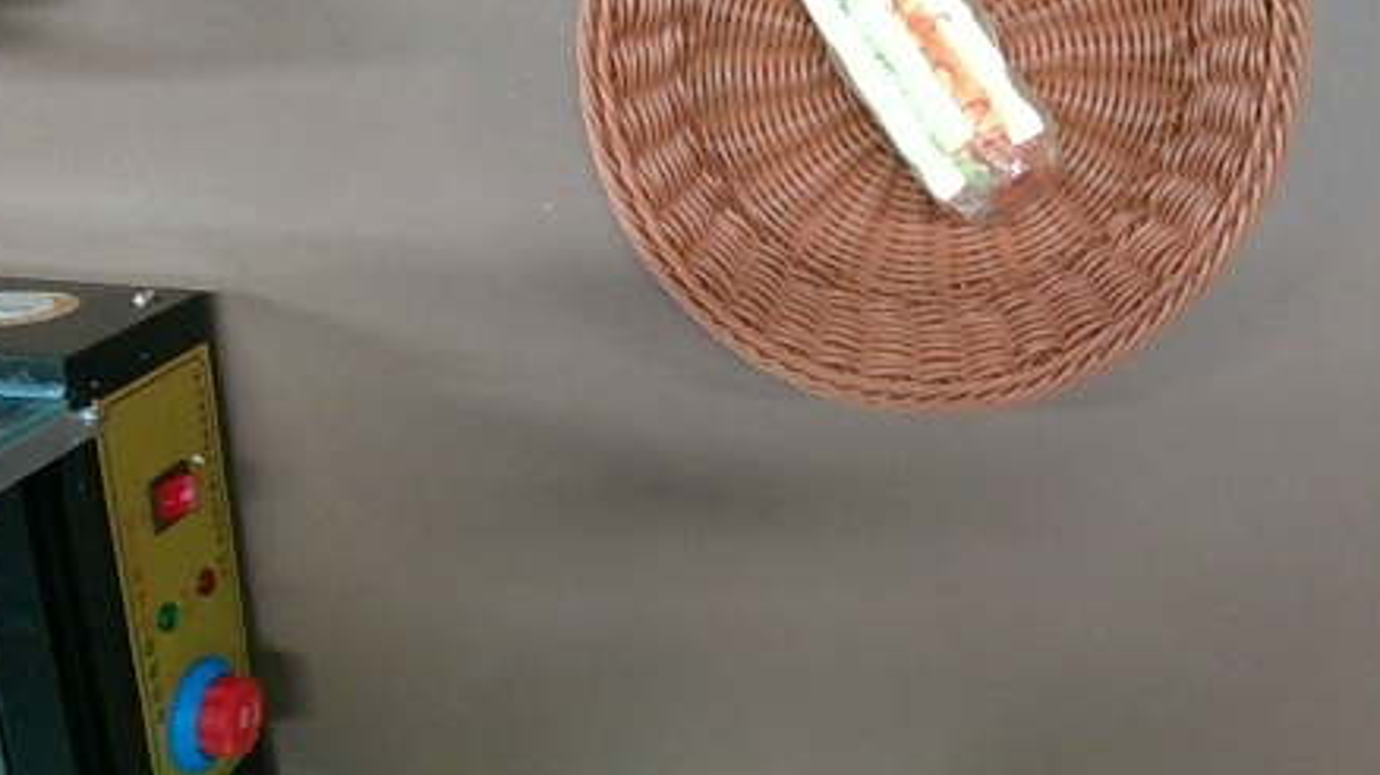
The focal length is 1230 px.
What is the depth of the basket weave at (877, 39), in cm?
49.3
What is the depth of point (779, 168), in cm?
55.4
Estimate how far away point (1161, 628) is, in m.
0.64
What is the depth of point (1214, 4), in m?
0.51
